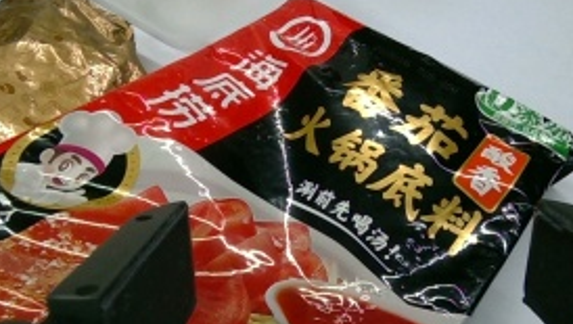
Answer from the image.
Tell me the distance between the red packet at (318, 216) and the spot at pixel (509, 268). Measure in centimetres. Approximately 8.0 cm.
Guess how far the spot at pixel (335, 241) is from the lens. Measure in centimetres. Approximately 13.7 cm.
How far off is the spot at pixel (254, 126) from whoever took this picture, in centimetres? Approximately 16.5 cm.
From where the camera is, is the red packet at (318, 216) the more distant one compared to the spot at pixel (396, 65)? No.
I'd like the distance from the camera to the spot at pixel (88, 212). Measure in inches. Approximately 5.2 in.
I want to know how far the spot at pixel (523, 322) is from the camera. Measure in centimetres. Approximately 14.8 cm.
